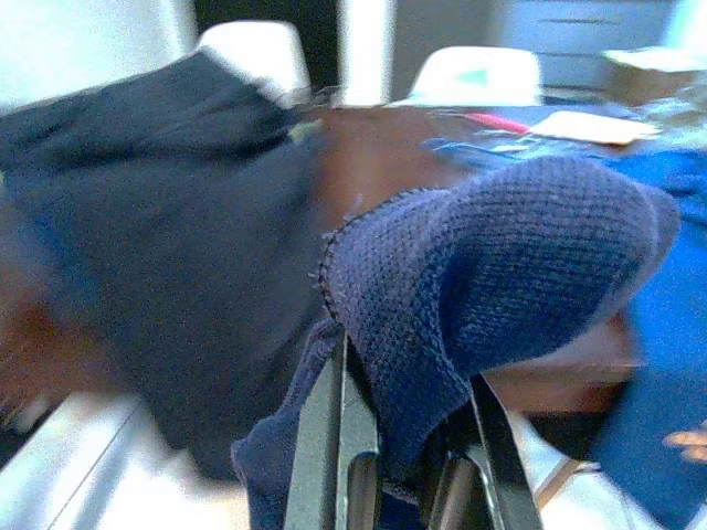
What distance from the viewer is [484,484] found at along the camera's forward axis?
0.209ft

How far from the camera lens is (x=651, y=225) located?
61 mm

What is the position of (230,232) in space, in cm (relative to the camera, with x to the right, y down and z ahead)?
(-7.8, -2.1, 28.2)

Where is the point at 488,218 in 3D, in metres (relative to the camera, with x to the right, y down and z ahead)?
(0.018, -0.007, 0.062)

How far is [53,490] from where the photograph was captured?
100.8 centimetres

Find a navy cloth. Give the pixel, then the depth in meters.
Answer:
[497,265], 0.062 meters

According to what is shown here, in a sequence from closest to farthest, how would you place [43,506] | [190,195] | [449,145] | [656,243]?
[656,243] < [190,195] < [449,145] < [43,506]

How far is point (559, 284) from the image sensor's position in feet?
0.197

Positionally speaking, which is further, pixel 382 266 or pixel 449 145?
pixel 449 145

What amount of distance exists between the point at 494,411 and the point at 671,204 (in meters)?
0.042

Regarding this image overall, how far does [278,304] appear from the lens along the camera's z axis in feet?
0.952

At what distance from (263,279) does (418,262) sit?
9.19 inches

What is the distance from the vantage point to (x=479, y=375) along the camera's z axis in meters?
0.076

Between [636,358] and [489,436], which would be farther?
[636,358]

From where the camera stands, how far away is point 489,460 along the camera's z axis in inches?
2.57

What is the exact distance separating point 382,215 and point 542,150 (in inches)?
27.86

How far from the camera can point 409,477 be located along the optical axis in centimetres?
7.8

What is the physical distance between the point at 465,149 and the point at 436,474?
0.686 meters
